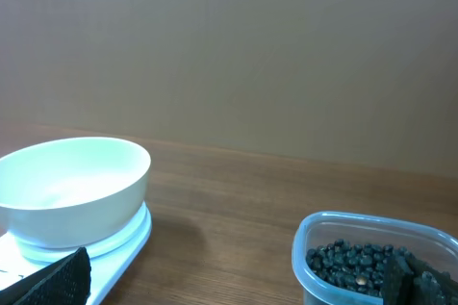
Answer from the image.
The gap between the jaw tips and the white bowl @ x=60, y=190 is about 37 centimeters.
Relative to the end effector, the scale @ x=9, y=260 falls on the left.
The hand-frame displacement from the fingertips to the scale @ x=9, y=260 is 24 centimeters left, 16 centimeters down and 17 centimeters forward.
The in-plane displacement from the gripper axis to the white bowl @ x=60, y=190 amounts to 23 centimeters left and 13 centimeters down.
